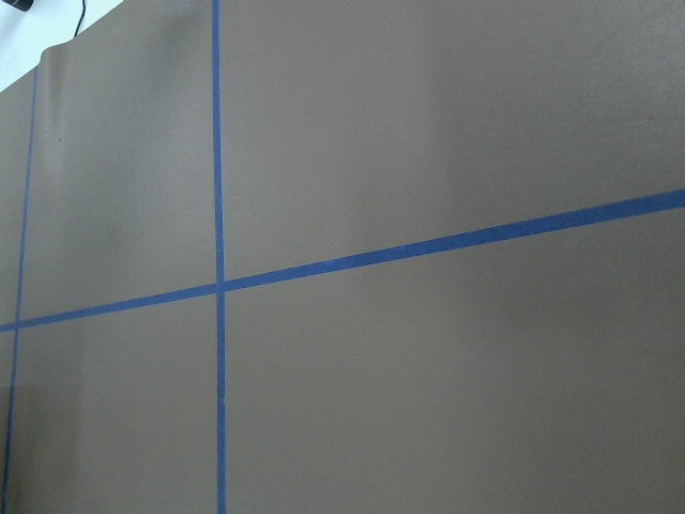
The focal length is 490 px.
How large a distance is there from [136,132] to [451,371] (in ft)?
1.511

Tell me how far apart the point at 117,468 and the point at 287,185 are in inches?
13.73

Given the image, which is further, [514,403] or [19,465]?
[19,465]

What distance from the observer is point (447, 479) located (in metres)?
0.325

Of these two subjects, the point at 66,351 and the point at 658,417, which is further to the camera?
the point at 66,351

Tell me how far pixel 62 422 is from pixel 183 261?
269 millimetres

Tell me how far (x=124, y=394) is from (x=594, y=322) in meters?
0.461

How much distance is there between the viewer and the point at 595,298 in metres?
0.293

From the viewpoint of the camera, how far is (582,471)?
28.3 cm

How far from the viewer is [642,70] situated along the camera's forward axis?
0.296m

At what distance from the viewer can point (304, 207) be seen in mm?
426

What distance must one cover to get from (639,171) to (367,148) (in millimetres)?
192

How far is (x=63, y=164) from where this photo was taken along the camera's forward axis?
66.9cm

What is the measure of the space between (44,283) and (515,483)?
620mm

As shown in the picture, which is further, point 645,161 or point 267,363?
point 267,363

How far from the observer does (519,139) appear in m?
0.331

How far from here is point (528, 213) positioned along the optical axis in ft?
1.054

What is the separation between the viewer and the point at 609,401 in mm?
281

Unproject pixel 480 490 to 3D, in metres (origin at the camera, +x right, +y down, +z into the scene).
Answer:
(0.087, 0.150, 0.313)

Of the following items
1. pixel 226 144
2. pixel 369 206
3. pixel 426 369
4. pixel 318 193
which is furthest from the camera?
pixel 226 144

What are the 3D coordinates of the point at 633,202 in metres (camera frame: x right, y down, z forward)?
(0.170, -0.031, 0.289)

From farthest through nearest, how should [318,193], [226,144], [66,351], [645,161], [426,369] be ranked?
1. [66,351]
2. [226,144]
3. [318,193]
4. [426,369]
5. [645,161]

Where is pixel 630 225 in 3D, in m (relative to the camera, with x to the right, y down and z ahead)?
(0.168, -0.017, 0.288)
